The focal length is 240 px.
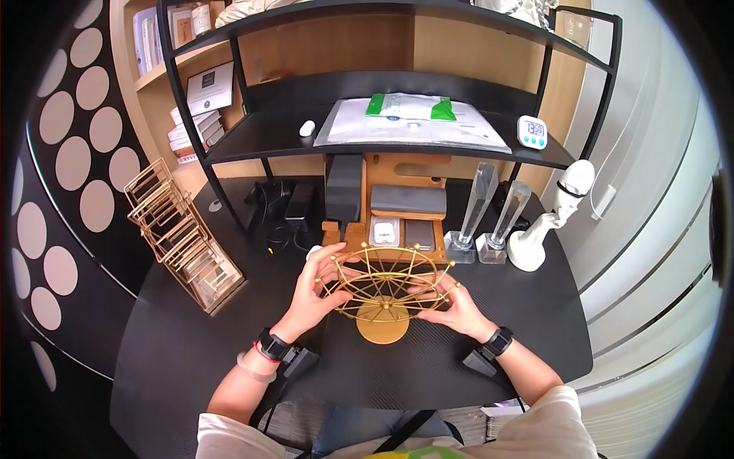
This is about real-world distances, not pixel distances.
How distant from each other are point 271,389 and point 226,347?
0.582ft

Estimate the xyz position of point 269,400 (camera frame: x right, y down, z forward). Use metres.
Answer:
(-0.172, 0.295, 0.293)

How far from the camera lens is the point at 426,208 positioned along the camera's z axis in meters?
0.480

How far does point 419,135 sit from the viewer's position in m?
0.345

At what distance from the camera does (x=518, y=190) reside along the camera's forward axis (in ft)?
1.221

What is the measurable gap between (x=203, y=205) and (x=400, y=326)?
2.270ft

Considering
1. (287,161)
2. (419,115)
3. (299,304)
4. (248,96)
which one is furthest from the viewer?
(287,161)

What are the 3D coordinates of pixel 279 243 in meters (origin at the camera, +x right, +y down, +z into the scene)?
(-0.207, 0.036, 0.516)

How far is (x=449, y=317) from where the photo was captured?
326mm

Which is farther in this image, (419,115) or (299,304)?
(419,115)

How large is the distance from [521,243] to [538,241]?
1.79 inches

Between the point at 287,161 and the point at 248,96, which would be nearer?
the point at 248,96

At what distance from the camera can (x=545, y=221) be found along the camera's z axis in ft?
1.274

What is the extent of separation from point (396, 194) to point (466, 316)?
0.283 metres

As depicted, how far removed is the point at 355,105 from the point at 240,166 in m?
0.488

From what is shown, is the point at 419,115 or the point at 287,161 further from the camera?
the point at 287,161

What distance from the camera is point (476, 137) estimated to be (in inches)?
13.48

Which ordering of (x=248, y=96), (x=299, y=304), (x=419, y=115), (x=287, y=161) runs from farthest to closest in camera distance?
(x=287, y=161), (x=248, y=96), (x=419, y=115), (x=299, y=304)

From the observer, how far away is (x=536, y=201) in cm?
62.3

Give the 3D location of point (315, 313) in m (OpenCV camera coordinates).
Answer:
(-0.073, 0.116, 0.297)

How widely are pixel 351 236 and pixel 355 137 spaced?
23.3 cm

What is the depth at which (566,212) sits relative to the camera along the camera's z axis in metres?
0.341

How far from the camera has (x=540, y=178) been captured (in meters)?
0.684
